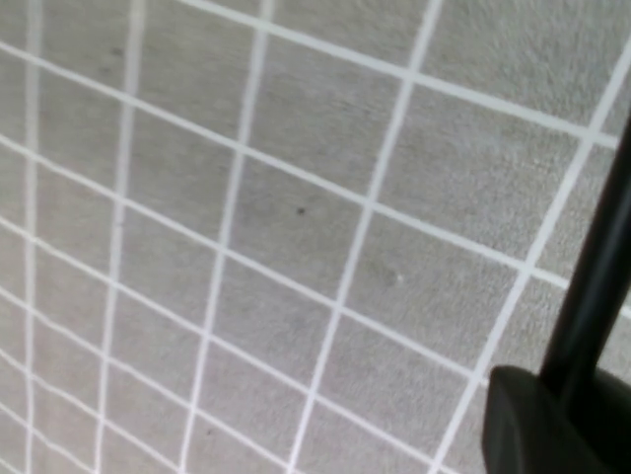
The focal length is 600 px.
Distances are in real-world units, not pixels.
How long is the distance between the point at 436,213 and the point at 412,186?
0.036 ft

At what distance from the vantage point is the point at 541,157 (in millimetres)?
164

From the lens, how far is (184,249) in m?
0.232

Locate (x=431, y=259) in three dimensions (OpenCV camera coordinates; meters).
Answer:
(0.037, 0.003, 0.186)

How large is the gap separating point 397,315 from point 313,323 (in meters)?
0.034

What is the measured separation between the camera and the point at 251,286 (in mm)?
222

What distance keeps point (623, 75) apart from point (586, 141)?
1.8 centimetres

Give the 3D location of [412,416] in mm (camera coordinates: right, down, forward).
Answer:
(33, 55, 199)

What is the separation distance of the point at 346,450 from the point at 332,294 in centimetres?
5.7

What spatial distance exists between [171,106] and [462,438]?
6.03 inches

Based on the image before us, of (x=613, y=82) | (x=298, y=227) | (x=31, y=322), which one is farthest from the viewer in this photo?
(x=31, y=322)

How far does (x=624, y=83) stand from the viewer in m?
0.148

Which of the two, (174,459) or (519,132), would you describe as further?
(174,459)

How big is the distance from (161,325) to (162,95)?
0.092 metres

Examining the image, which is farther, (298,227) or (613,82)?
(298,227)

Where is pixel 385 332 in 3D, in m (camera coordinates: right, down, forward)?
(0.024, 0.027, 0.197)

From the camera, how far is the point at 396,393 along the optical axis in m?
0.199

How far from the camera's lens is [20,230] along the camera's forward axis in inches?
10.63

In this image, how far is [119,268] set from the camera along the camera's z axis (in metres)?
0.250

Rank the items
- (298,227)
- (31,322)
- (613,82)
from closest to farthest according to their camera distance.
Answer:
1. (613,82)
2. (298,227)
3. (31,322)

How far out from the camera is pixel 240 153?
212 mm

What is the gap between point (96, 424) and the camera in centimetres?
27.8

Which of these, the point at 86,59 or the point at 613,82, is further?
the point at 86,59
